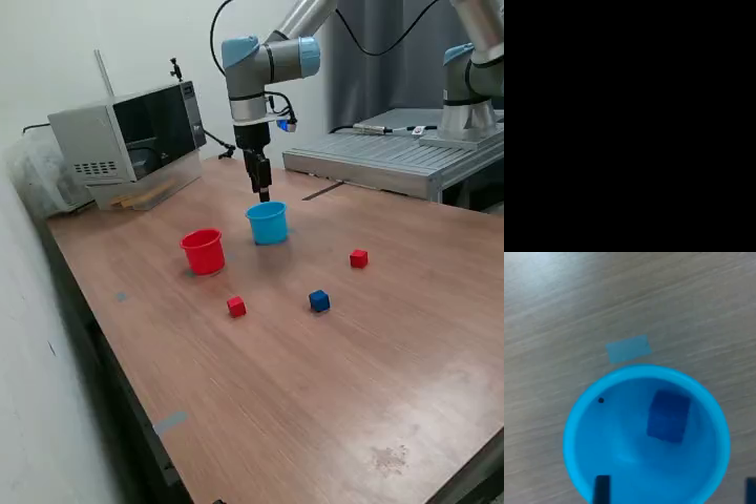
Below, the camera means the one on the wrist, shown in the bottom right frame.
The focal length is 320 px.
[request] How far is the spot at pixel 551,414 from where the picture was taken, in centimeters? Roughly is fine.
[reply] about 26 cm
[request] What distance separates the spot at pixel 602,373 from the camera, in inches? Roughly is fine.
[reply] about 10 in
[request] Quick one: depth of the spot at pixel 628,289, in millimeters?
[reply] about 246 mm
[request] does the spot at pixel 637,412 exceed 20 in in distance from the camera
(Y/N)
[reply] N
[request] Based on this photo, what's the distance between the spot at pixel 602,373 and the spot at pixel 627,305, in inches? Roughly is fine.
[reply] about 2 in
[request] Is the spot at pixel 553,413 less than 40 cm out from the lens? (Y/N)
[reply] Y
